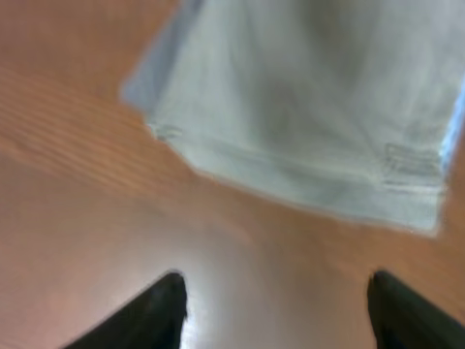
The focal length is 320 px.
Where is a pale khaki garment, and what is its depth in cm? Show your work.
Location: (297, 92)
Opposite edges: (148, 54), (451, 115)
Size in the image = √((451 − 148)² + (115 − 54)²) = 309 px
Real size ≈ 29.2 cm
Depth = focal length × real size / size in the image = 320 × 29.2 / 309 = 30.2 cm
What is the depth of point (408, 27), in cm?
29.4
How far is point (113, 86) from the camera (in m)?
0.325
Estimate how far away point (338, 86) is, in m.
0.296
